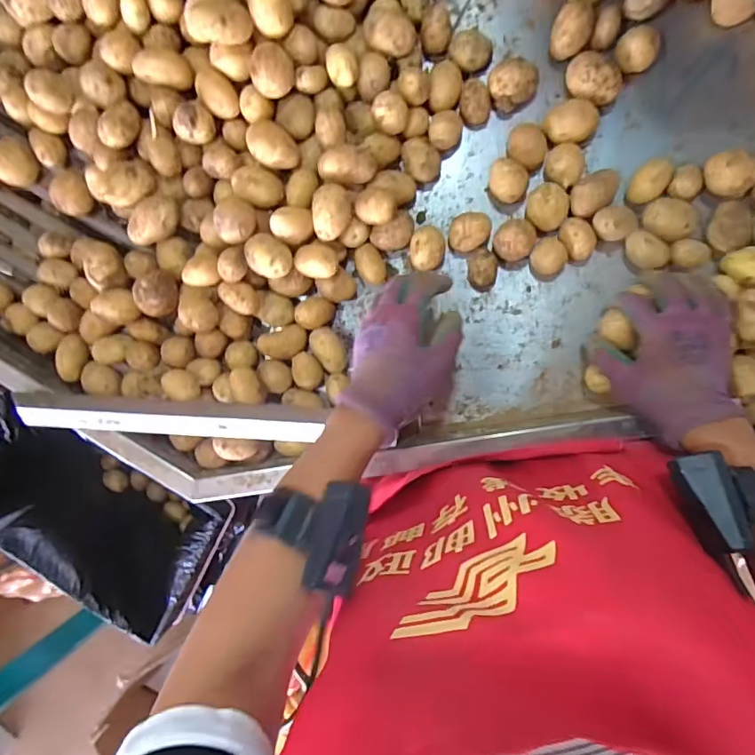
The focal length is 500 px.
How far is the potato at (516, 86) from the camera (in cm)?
49.1
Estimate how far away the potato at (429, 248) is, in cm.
51.8
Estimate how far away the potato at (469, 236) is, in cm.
51.5
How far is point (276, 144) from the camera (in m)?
0.47
